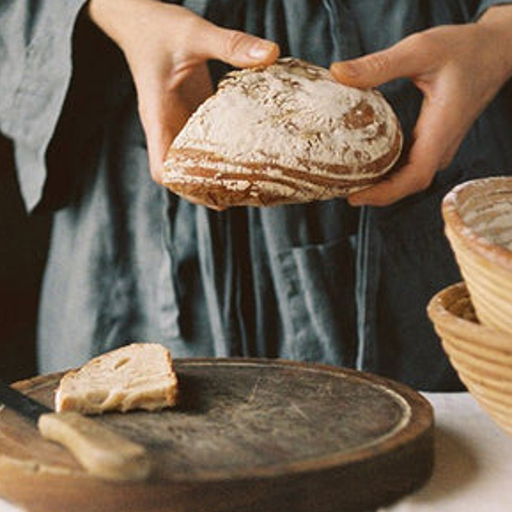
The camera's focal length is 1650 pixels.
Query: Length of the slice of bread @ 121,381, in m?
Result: 0.09
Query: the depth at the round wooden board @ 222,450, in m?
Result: 1.17
